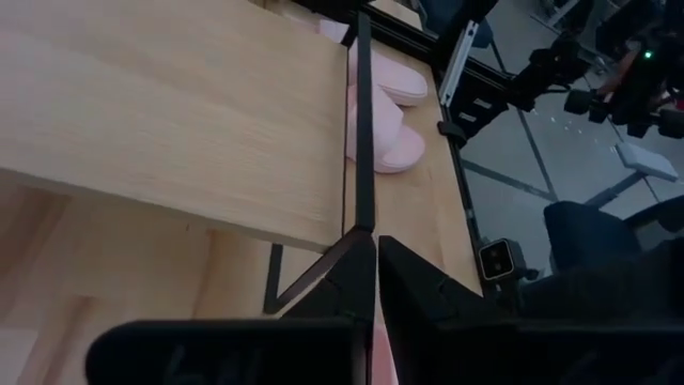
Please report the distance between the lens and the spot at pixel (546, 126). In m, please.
3.004 meters
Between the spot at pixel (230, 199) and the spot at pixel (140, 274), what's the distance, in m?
0.155 meters
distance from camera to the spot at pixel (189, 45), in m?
0.222 meters
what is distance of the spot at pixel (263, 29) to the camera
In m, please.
0.265 meters
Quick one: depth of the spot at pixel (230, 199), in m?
0.181 meters
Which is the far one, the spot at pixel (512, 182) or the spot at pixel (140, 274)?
the spot at pixel (512, 182)
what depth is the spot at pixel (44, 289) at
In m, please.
0.244 meters
